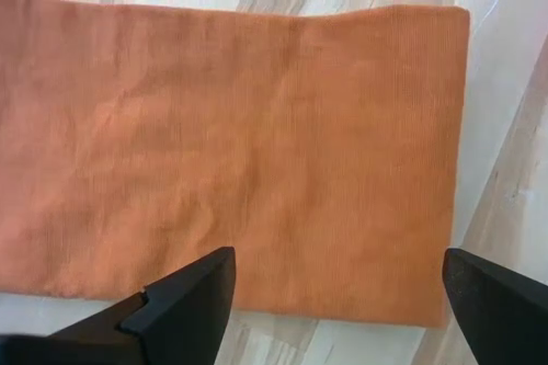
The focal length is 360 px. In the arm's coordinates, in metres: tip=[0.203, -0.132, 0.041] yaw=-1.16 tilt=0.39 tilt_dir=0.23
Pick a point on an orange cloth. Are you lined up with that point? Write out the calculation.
Orange cloth: at (207, 154)
Going straight down, the gripper lands at: (328, 251)
Offset right in the image ≈ -0.049 m
Offset up in the image ≈ 0.040 m
Image right, in the arm's axes = (cos(yaw), sin(yaw)) = (cos(-1.16), sin(-1.16)) = (0.399, -0.917)
Image up, in the arm's axes = (-sin(yaw), cos(yaw)) = (0.917, 0.399)
Move = offset right × image right + offset up × image up = -0.049 × (0.399, -0.917) + 0.040 × (0.917, 0.399) = (0.017, 0.061) m
Goal = tip + move = (0.203, -0.132) + (0.017, 0.061) = (0.220, -0.071) m
Length of the move = √(0.017² + 0.061²) = 0.063 m
Lined up (within 0.02 m)? 0.063 ≥ 0.02, so no
